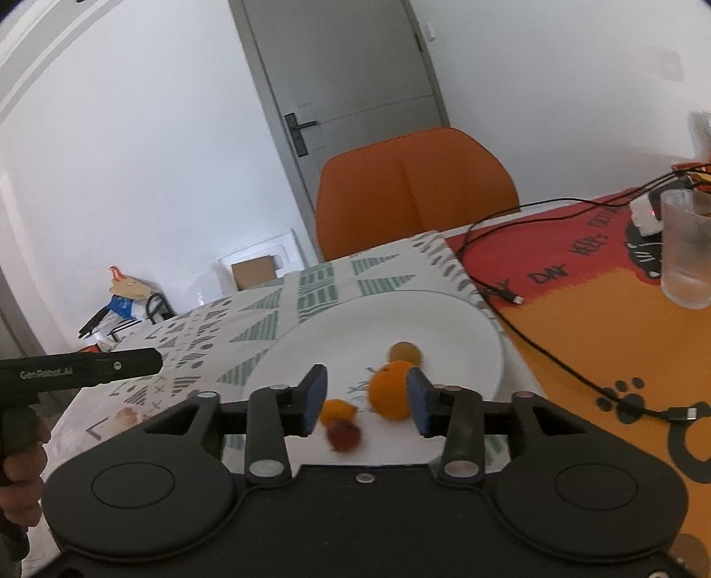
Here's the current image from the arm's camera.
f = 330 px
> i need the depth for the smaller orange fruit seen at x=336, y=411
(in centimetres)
22.9 centimetres.
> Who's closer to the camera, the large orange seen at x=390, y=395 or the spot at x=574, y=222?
The large orange seen at x=390, y=395, I think.
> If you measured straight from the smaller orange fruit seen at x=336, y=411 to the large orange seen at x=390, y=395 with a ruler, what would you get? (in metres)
Somewhere around 0.042 metres.
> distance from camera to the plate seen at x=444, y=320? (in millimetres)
It's roughly 279 millimetres from the lens.
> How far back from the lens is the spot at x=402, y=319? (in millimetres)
Around 308 millimetres.
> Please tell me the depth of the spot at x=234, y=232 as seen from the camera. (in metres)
I'd say 1.707 metres.
